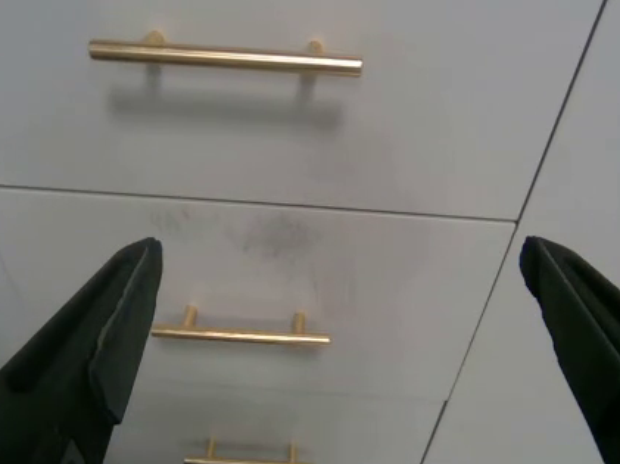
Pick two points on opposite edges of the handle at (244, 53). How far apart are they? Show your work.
Physical size ≈ 14.3 cm
Edges: (89, 43), (360, 61)
Size in the image = √((360 − 89)² + (61 − 43)²) = 272 px
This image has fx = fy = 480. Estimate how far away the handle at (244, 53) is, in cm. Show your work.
Distance = focal length × physical size ÷ size in the image = 480 × 14.3 ÷ 272 = 25.2 cm
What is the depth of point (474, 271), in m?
0.394
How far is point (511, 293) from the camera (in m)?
0.410
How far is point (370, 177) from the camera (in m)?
0.336
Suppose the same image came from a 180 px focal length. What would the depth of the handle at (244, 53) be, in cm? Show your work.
Distance = focal length × physical size ÷ size in the image = 180 × 14.3 ÷ 272 = 9.5 cm
